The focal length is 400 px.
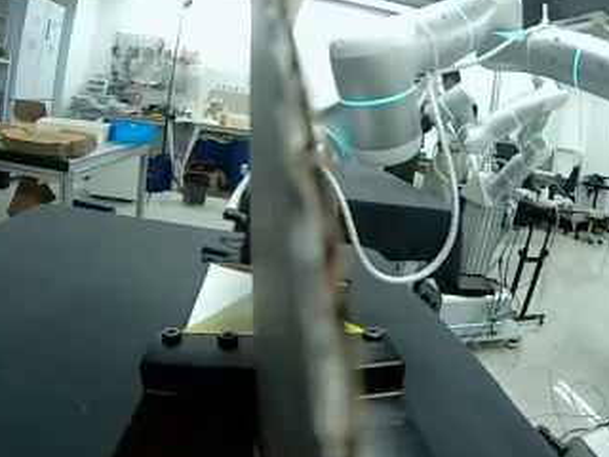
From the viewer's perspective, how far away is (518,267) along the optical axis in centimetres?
196.6

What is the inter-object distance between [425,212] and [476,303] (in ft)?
2.311

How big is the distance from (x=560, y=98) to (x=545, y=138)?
0.361 metres

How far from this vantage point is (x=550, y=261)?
10.942 feet

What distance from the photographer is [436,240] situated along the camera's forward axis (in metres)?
1.316

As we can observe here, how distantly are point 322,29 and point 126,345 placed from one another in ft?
16.039

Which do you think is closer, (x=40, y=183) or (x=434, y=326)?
(x=434, y=326)

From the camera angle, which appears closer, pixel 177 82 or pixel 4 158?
pixel 4 158

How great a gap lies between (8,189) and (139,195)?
1.726m

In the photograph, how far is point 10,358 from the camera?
27.9cm

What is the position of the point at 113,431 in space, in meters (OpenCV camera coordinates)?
(-0.137, 0.161, 0.251)

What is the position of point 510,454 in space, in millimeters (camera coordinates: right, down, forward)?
(178, 203, 272)

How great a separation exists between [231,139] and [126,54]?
178.2cm

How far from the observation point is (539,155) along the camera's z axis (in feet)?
5.108

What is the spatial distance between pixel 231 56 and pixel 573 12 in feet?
14.956

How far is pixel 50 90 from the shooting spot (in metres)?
3.418

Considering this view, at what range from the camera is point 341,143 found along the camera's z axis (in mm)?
509

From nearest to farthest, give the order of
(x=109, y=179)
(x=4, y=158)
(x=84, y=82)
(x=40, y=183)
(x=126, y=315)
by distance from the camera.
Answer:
(x=126, y=315) → (x=4, y=158) → (x=40, y=183) → (x=109, y=179) → (x=84, y=82)

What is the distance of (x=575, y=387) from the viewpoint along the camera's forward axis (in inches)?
58.18

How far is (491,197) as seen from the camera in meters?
1.843

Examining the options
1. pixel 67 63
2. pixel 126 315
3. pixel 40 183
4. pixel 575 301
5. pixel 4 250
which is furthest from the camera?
pixel 67 63

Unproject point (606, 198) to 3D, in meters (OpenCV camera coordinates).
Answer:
(4.295, -0.179, 4.508)

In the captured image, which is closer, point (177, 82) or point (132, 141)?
point (132, 141)
